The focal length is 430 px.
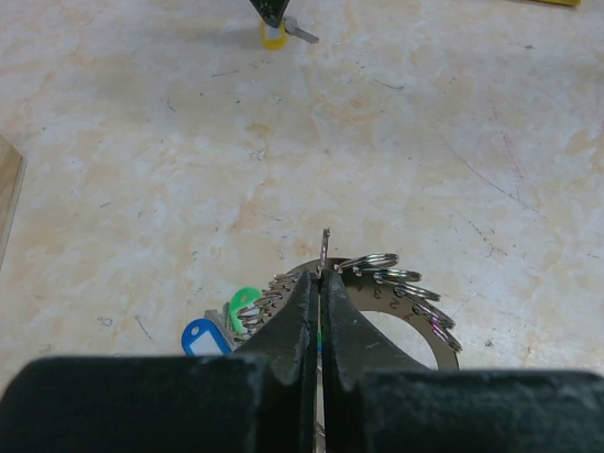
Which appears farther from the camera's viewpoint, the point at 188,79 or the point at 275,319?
the point at 188,79

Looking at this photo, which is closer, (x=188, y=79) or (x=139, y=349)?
(x=139, y=349)

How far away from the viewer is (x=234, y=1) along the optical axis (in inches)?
17.02

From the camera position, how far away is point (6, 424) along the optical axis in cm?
3.2

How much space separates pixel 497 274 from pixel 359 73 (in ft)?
0.662

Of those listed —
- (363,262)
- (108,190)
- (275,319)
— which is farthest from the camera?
(108,190)

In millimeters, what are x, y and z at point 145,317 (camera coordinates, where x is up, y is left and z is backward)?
(-56, 97, -270)

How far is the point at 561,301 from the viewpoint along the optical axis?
0.243 metres

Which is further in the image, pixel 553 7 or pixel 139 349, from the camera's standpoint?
pixel 553 7

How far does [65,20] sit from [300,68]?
26.7cm

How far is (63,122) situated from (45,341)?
0.193 meters

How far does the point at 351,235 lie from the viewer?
282 mm

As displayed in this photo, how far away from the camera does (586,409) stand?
0.031 metres

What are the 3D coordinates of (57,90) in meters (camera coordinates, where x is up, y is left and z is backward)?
(0.122, 0.219, -0.392)

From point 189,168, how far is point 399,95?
17.5cm

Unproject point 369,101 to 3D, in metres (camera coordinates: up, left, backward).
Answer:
(0.100, -0.054, -0.342)

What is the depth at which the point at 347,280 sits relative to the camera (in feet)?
0.470

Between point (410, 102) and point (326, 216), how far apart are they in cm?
12.2

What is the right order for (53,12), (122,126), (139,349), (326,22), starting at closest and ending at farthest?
(139,349) → (122,126) → (326,22) → (53,12)

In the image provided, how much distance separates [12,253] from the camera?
1.005 feet

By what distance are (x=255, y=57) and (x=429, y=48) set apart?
0.152 m

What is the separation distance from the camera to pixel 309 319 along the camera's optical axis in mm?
102

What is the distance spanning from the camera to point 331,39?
0.387 meters
